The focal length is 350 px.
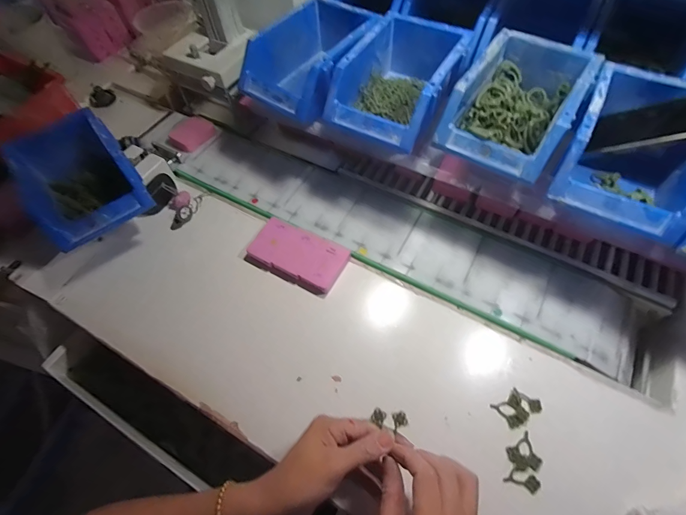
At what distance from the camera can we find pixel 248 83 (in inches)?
18.66

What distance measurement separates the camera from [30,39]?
702 mm

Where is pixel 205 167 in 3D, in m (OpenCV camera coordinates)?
(-0.227, -0.150, 0.582)

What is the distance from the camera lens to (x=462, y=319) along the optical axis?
2.888 feet

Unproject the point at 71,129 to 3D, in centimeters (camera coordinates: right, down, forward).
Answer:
(-38.3, -18.1, 49.6)

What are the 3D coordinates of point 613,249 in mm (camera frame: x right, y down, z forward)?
(372, -10, 482)

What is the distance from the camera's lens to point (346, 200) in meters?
0.535

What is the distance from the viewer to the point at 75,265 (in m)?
0.489

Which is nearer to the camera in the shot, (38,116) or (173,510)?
(173,510)

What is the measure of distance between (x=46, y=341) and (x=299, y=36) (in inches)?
22.17

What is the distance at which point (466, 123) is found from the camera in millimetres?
418

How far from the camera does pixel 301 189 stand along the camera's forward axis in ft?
1.798

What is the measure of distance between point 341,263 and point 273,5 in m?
0.436

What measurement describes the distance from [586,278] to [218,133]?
23.81 inches

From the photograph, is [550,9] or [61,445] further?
[61,445]

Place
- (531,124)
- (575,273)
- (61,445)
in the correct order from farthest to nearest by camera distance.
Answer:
(61,445) > (575,273) > (531,124)

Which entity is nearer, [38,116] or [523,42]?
[523,42]

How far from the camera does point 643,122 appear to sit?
405 millimetres

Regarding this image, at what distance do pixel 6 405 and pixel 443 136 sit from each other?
130.6cm

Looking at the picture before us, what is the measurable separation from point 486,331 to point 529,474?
1.700 feet

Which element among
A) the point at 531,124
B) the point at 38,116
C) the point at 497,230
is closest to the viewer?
the point at 531,124

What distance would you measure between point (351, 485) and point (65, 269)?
1.501 feet

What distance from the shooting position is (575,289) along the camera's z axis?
449mm
